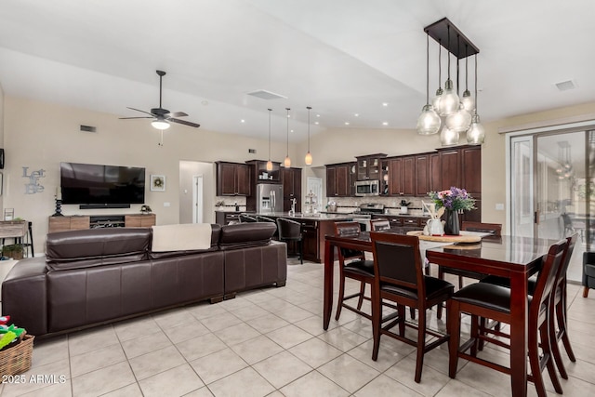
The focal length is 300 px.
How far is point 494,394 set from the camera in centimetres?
187

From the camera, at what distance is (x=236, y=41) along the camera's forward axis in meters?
3.74

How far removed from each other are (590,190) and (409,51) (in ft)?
12.3

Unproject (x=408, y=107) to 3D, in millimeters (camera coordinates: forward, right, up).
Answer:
(5777, 2130, 1747)

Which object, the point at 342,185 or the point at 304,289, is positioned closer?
the point at 304,289

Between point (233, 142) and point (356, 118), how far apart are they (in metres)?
4.04

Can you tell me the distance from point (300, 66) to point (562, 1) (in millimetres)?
2876

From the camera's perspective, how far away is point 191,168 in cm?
1061

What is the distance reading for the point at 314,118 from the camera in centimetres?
792

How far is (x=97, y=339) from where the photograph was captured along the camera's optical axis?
258 centimetres

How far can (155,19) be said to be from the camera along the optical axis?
3406 millimetres

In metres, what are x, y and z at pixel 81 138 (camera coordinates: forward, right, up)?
(6.93, -4.97, 1.39)

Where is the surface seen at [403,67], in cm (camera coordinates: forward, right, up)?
(361, 126, 157)

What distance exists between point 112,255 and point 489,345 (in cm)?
340

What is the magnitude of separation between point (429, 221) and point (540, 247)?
2.79 feet

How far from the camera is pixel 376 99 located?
5539 millimetres

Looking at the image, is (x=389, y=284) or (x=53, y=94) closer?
(x=389, y=284)

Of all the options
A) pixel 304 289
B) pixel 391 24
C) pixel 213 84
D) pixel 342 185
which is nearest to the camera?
pixel 391 24

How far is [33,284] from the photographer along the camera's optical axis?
94.6 inches

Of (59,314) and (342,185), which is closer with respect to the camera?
(59,314)

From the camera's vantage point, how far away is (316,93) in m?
5.61

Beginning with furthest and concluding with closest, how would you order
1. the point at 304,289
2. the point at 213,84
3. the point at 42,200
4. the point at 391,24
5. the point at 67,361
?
the point at 42,200 > the point at 213,84 > the point at 304,289 > the point at 391,24 > the point at 67,361

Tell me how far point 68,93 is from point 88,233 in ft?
17.2
